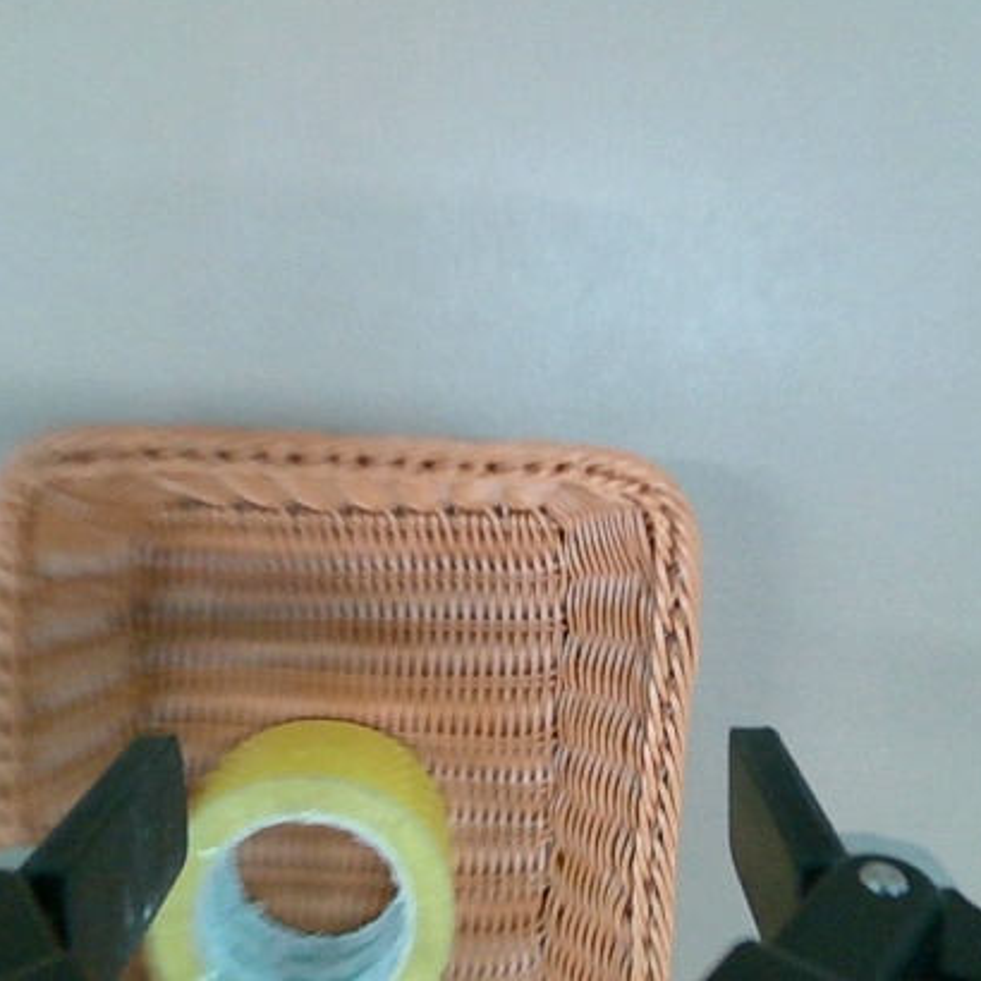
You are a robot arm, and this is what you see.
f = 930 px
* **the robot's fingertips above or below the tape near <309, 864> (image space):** above
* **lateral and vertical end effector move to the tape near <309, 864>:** 7.0 cm left; 14.3 cm down
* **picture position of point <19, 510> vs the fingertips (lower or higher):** higher
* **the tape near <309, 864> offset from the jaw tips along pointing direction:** 18.7 cm
